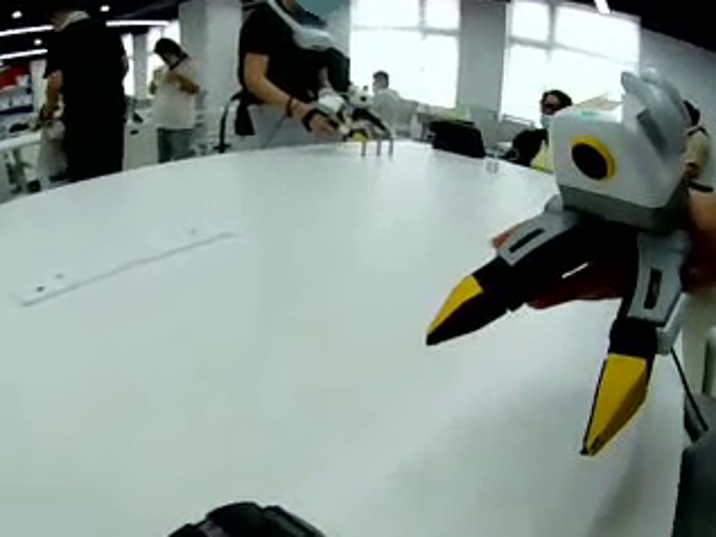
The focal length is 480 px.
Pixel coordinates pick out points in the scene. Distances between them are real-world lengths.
How far does the point at column 150, row 447 sit from the point at column 464, row 533?
7.6 inches
At what distance from the camera does the point at column 150, row 447 appear?
10.0 inches
How do the point at column 631, row 125 and the point at column 53, row 208 compare, which is closer to the camera?
The point at column 631, row 125
Which is nearest the camera out of the point at column 269, row 219 and the point at column 466, row 91?
The point at column 269, row 219
need distance the point at column 53, row 208 to the point at column 269, row 219
17.6 inches
What is the distance between the camera and the point at column 168, row 393?
12.1 inches
From where this photo was taken, how far away is the point at column 464, row 533?
8.9 inches
